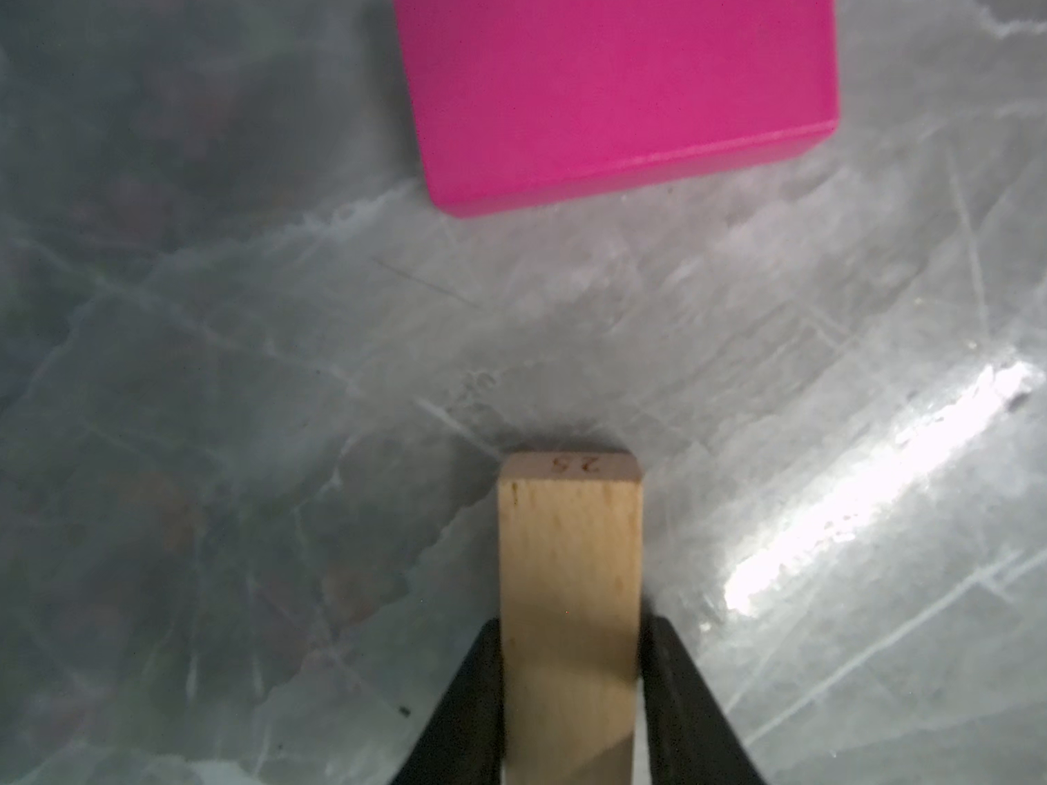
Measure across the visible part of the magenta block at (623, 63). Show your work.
True size ≈ 5.9 cm
Edges: (410, 101), (835, 26)
Apparent size = √((835 - 410)² + (101 - 26)²) = 432 px
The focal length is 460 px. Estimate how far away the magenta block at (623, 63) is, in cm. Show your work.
Depth = focal length × true size / apparent size = 460 × 5.9 / 432 = 6.3 cm
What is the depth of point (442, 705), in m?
0.071
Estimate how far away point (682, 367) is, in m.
0.085
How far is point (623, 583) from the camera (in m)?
0.079
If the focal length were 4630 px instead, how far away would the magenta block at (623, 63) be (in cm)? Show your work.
Depth = focal length × true size / apparent size = 4630 × 5.9 / 432 = 63.2 cm
